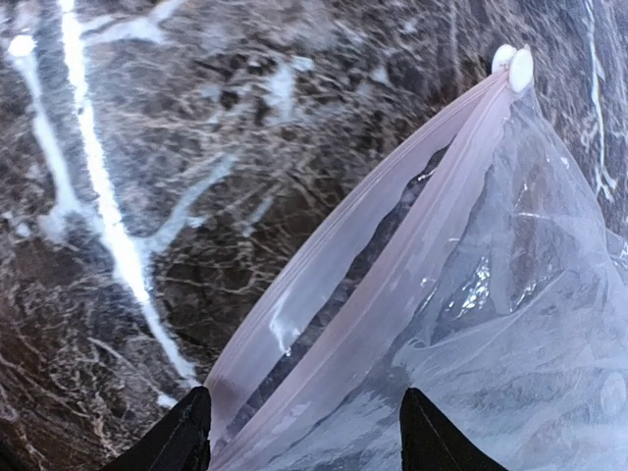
Quick one: the spot at pixel 302,44 nearer the lens than the spot at pixel 230,350? Answer yes or no.

yes

Estimate depth: the pinkish zipper at 392,254.

roughly 10.3 cm

Depth of the spot at pixel 361,429 from the viewer?

roughly 11.9 cm

From this vantage point, how far off is the spot at pixel 392,354?

roughly 11.2 cm

Tell me the distance between the pinkish zipper at 392,254 and the spot at pixel 230,350.

roughly 6.2 cm

I'd like the distance from the camera to the spot at pixel 397,214.

roughly 10.2 cm

How long would a straight line from the spot at pixel 516,270 to the spot at pixel 361,429 be?

roughly 9.2 cm

